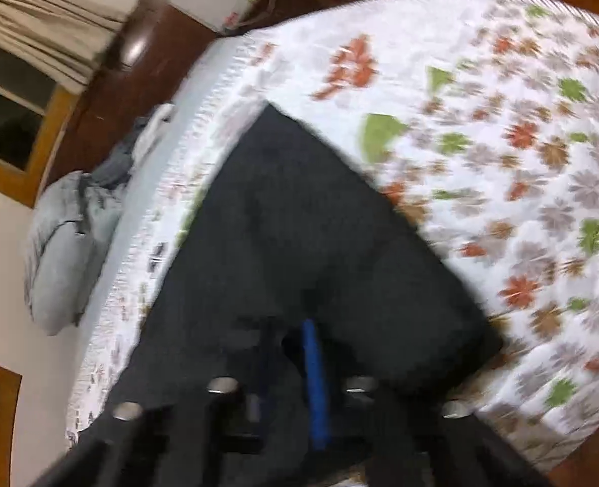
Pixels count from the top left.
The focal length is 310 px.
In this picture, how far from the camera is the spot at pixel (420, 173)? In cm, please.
12.3
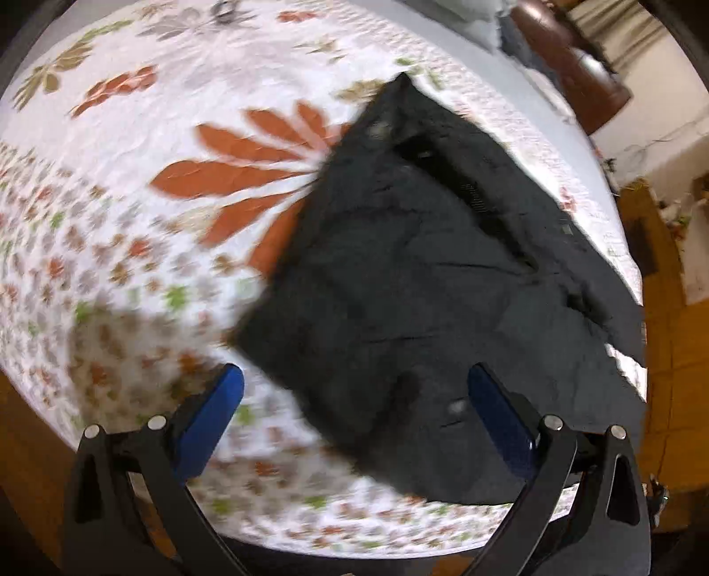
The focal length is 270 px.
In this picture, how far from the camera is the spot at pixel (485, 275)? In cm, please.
17.0
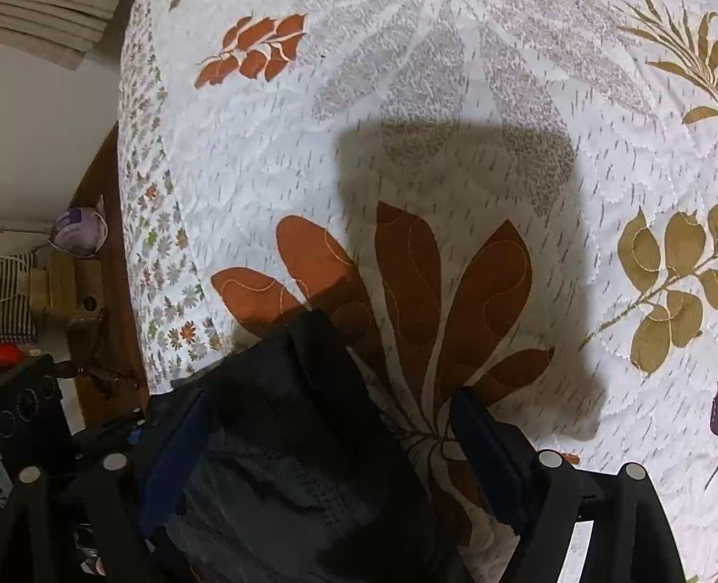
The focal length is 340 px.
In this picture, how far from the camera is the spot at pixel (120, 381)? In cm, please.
108.3
